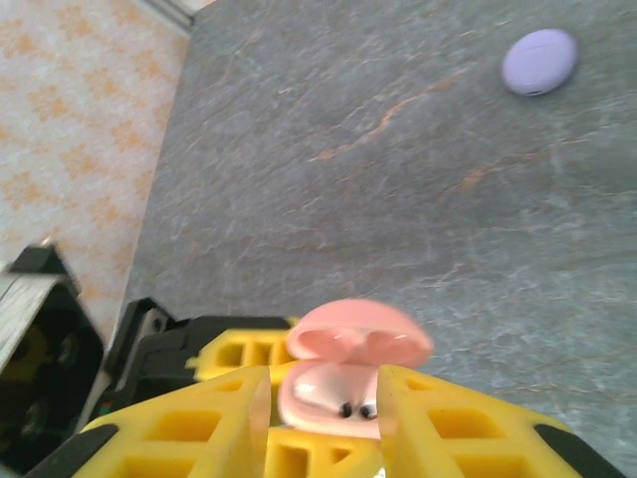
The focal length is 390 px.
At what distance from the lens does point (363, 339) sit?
0.415 ft

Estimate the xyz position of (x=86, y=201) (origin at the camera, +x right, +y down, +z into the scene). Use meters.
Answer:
(-0.406, -0.059, 0.664)

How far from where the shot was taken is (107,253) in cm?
69.9

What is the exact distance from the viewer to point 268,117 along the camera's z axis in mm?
506

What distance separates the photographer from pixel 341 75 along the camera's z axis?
44.0cm

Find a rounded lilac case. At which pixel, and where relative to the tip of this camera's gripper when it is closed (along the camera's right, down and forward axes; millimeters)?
[538, 61], offset (161, -165, 195)

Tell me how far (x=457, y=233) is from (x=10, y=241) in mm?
646

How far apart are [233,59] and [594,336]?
1.885ft

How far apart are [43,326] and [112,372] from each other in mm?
61

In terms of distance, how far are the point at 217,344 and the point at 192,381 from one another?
0.015 meters

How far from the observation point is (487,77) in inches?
13.04

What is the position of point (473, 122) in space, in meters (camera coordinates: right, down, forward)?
(0.128, -0.096, 0.330)

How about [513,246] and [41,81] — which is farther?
[41,81]

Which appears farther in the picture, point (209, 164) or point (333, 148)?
point (209, 164)

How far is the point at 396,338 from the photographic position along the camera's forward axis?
127 millimetres

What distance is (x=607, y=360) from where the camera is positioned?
240 millimetres

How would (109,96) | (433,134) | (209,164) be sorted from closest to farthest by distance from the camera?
(433,134) < (209,164) < (109,96)

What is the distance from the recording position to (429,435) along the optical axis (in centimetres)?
6.0
